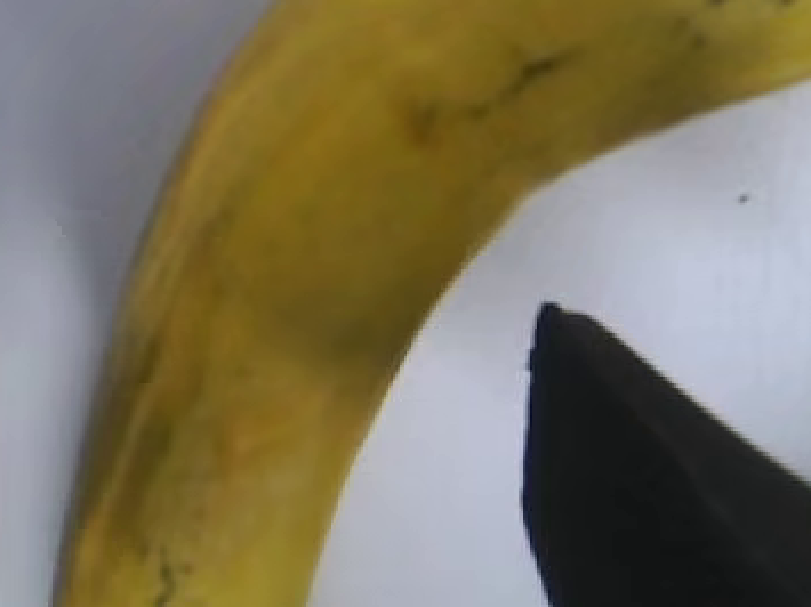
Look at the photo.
1. Do we move right or left to line up with the banana at [442, 158]?
[A] left [B] right
B
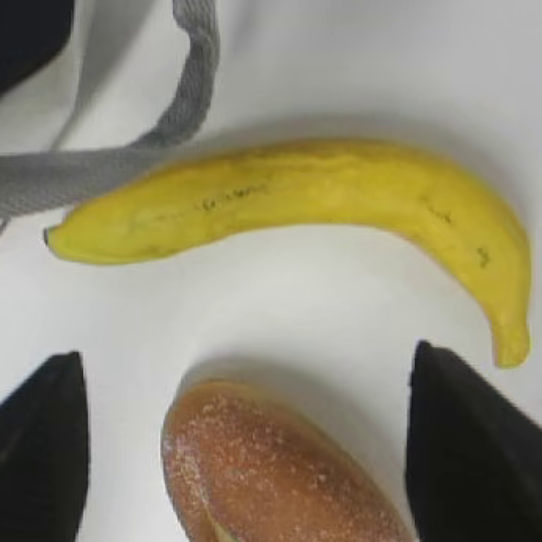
2. Do we move right or left to line up with the bread at [289, 516]?
[A] left [B] right
B
